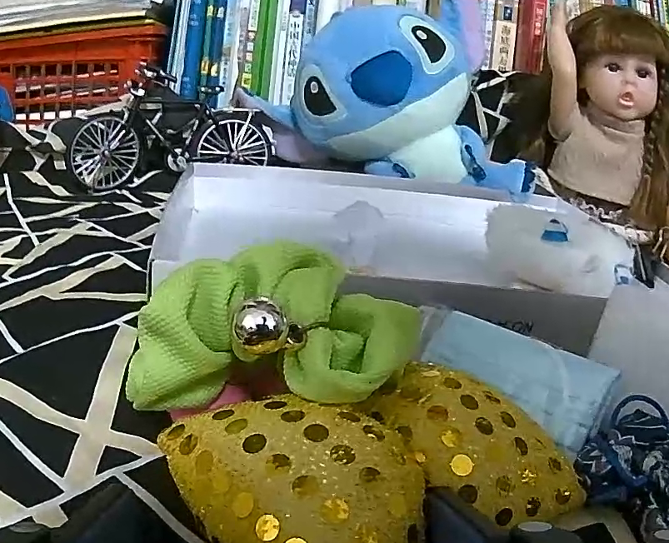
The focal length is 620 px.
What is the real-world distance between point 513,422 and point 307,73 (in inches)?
14.28

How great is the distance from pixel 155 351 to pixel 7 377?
9.2 cm

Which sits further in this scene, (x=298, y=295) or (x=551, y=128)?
(x=551, y=128)

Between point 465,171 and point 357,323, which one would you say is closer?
point 357,323

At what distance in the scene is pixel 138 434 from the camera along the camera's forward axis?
193 millimetres

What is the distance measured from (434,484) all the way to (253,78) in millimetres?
479

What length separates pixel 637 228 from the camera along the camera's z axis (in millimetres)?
507

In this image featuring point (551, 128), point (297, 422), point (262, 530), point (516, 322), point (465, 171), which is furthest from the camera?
point (551, 128)

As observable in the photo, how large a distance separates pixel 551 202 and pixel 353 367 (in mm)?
383

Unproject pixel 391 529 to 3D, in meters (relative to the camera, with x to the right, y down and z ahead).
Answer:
(0.013, 0.056, 0.127)

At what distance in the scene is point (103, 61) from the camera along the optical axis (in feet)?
1.644

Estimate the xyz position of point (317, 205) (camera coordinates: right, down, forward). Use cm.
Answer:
(-1.2, -4.9, 45.8)

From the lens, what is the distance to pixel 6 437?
0.176m

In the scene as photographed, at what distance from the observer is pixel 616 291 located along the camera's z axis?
24.0 cm

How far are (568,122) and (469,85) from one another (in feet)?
0.346

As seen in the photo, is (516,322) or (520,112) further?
(520,112)

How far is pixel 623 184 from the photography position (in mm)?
508

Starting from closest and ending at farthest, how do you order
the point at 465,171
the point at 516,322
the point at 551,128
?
the point at 516,322, the point at 465,171, the point at 551,128

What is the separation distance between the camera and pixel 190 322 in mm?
155

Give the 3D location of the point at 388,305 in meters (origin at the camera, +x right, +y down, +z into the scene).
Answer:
(0.014, 0.009, 0.164)

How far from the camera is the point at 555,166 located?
540 millimetres

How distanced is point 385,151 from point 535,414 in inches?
12.52

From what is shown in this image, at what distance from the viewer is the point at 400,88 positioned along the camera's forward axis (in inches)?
17.70
